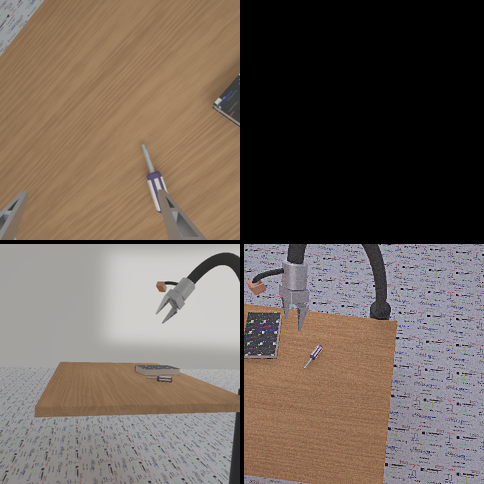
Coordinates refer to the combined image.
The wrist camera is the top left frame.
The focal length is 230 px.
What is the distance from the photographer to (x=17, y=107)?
0.513 m

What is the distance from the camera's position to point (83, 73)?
0.464m

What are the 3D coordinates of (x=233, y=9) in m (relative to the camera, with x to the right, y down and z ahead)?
(0.182, -0.179, 0.382)

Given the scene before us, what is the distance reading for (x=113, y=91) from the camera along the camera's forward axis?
0.437 metres

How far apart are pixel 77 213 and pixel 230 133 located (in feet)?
0.997

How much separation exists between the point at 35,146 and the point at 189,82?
13.16 inches

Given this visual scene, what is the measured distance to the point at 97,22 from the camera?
1.528 feet

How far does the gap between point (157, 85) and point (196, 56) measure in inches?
3.07

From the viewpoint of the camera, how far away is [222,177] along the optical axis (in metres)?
0.360

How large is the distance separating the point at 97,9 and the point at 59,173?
345mm

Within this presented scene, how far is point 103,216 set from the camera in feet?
1.367

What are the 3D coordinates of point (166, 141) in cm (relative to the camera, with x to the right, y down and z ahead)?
(7.8, 3.6, 39.4)

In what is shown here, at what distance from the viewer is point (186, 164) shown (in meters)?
0.380

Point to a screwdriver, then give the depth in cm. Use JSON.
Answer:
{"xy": [153, 179], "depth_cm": 36.9}

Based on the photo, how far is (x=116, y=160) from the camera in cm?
42.0
